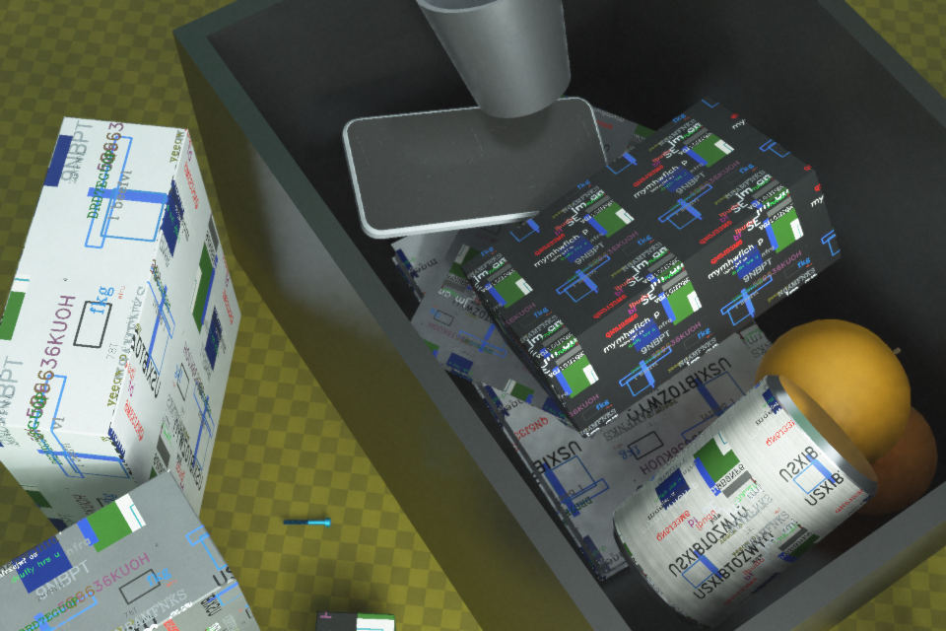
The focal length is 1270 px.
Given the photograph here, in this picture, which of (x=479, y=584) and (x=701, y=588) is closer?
(x=701, y=588)

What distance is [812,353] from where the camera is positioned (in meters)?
0.647

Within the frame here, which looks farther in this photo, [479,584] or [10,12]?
[10,12]

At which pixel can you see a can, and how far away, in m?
[742,503], 0.580 m

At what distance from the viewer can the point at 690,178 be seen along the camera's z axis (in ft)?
2.125

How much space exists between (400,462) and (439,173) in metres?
0.157

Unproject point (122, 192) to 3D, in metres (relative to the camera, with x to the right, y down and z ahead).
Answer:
(-0.169, -0.059, 0.614)

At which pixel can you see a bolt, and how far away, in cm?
(309, 522), 74.3 cm

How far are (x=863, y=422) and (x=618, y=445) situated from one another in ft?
0.527

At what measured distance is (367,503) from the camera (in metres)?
0.753

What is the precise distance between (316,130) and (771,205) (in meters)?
0.279

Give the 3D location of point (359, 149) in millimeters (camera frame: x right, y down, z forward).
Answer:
(-61, -89, 681)

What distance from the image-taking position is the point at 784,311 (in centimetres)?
81.8

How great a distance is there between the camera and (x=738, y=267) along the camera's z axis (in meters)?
0.629

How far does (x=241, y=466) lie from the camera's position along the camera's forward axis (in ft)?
2.500

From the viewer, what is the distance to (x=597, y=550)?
72.1 centimetres

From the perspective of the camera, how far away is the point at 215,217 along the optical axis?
843 mm

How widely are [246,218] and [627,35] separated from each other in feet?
0.956

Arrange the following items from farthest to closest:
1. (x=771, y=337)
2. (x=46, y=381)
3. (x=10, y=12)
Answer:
(x=10, y=12) → (x=771, y=337) → (x=46, y=381)
